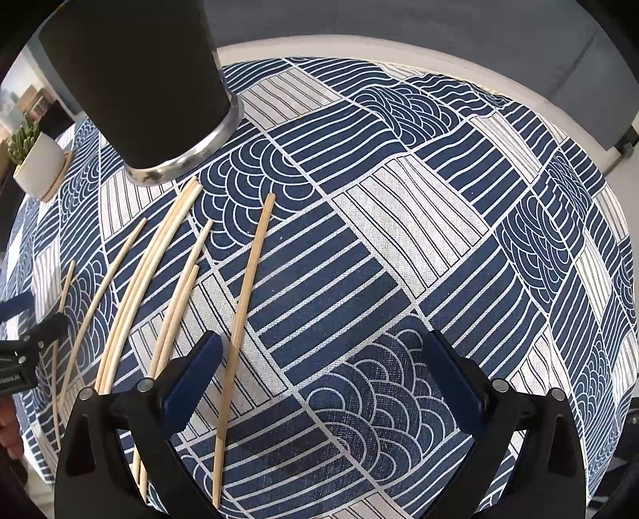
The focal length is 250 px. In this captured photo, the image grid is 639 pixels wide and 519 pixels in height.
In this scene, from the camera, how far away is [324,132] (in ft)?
0.51

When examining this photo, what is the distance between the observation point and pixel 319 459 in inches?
3.72

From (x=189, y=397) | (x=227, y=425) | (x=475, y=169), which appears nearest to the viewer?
(x=189, y=397)

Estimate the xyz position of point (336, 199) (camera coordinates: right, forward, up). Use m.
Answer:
(0.010, 0.137, 0.038)

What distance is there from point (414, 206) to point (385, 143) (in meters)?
0.05

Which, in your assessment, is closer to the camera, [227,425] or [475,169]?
[227,425]

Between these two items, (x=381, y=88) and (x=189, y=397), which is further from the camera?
(x=381, y=88)

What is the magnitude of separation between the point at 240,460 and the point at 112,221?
0.616 ft

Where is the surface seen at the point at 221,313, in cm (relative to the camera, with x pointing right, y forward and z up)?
(-5.1, 11.9, -2.5)

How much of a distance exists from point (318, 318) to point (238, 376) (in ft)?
0.17

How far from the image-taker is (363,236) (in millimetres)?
129

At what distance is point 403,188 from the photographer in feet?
0.45

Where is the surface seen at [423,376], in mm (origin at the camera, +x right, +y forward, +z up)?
(52, 106, -55)

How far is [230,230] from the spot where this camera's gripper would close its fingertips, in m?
0.08

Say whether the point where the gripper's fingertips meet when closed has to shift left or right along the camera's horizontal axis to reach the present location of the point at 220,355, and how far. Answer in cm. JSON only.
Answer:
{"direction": "left", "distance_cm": 4.9}

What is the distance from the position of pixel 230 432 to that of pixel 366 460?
7.1 centimetres

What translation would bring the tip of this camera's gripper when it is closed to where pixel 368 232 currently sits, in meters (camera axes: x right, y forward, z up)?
(0.025, 0.001, 0.054)

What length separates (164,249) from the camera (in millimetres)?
128

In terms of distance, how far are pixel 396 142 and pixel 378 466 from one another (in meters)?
0.20

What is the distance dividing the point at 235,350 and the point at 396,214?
0.371 feet

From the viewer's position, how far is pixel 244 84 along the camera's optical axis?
7.14 inches

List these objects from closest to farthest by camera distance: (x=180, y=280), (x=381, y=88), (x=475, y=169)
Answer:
(x=180, y=280) → (x=475, y=169) → (x=381, y=88)

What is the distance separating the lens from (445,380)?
0.08 metres

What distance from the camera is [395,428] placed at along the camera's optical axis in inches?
3.87

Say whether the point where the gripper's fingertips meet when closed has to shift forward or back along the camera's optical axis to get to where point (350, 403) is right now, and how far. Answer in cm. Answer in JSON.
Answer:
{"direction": "back", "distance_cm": 2.5}

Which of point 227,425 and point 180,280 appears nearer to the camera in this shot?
point 227,425

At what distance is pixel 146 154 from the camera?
0.13 metres
